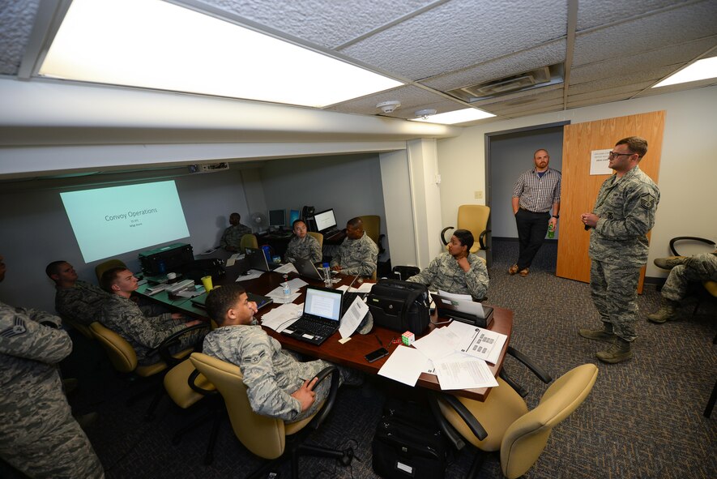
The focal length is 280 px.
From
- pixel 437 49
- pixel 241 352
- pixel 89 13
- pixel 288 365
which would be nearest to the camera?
pixel 89 13

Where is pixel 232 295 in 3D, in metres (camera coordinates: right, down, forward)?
(-0.73, 0.32, 1.63)

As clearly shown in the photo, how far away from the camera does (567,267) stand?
12.6ft

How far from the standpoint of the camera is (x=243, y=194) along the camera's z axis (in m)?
6.02

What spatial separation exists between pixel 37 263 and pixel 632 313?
21.9 ft

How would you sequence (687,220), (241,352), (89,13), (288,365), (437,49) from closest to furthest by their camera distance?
(89,13) → (437,49) → (241,352) → (288,365) → (687,220)

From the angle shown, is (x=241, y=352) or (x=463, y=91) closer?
(x=241, y=352)

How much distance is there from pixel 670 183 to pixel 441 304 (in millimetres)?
3451

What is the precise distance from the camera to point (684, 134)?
308cm

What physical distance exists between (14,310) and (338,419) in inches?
82.6

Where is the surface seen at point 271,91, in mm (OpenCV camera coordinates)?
(-443, -750, 1428)

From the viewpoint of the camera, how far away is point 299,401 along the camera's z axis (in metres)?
1.49

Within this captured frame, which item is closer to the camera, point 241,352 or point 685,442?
point 241,352

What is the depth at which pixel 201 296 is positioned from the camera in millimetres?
2783

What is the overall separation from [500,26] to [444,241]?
3621 mm

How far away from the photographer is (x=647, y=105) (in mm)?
3180

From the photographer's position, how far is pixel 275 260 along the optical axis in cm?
348

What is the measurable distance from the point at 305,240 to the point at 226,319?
88.4 inches

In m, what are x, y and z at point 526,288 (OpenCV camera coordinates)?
(2.26, 0.66, 3.80)

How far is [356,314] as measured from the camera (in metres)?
1.95

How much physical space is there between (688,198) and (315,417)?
4515 mm

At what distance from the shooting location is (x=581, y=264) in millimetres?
3709

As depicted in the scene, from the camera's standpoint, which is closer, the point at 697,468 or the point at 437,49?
the point at 437,49
